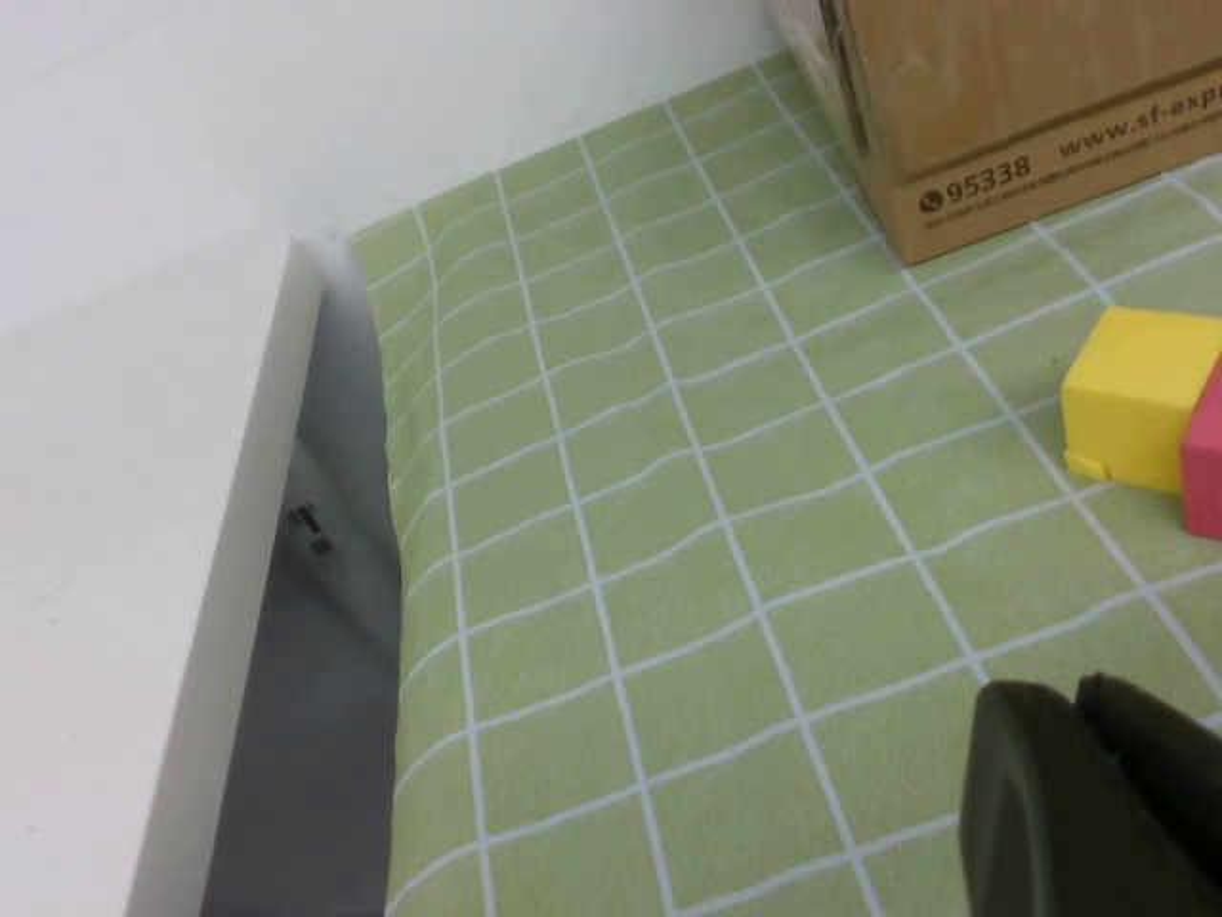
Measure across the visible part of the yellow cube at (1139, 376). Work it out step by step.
Real span ≈ 4.9 cm
Edges: (1110, 478), (1158, 312)
Apparent span = sqrt((1158 - 1110)^2 + (478 - 312)^2) = 173 px
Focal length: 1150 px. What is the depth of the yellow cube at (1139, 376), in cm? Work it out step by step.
Distance from the camera = focal length * real span / apparent span = 1150 * 4.9 / 173 = 32.6 cm
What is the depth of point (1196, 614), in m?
0.302
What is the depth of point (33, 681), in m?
0.444
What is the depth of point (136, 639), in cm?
43.9
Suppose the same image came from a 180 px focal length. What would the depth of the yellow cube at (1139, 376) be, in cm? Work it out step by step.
Distance from the camera = focal length * real span / apparent span = 180 * 4.9 / 173 = 5.1 cm
